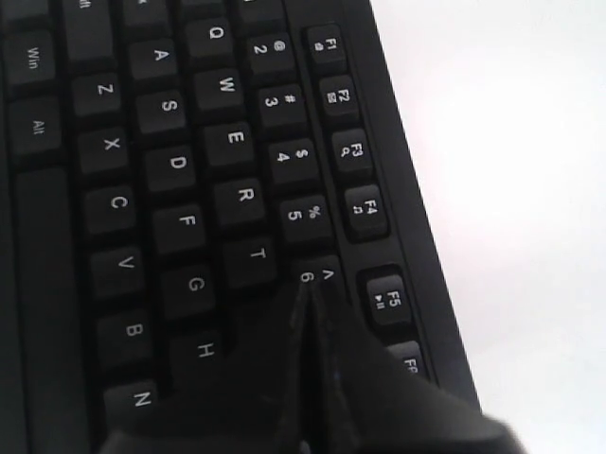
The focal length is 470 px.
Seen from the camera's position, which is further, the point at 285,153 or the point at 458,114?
the point at 458,114

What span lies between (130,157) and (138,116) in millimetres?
13

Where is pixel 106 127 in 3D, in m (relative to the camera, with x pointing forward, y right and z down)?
(0.148, -0.062, -0.026)

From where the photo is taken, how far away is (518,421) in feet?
0.491

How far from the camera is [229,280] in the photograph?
137 millimetres

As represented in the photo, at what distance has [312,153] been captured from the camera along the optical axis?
0.148m

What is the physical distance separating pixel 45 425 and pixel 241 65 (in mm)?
121

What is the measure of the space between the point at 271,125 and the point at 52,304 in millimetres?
83

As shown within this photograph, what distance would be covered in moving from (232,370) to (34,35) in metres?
0.138

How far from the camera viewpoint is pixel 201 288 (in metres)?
0.137

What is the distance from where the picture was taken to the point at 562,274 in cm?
15.9

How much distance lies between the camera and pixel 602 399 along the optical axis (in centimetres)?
15.1

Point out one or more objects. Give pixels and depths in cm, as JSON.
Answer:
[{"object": "keyboard", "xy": [170, 161], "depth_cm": 14.5}]

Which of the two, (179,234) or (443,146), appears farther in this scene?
(443,146)

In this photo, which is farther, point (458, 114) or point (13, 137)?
point (458, 114)

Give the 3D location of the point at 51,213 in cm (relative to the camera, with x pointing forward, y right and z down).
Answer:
(14.1, -7.5, 0.2)

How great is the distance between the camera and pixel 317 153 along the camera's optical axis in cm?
15.1

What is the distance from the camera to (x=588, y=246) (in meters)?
0.161
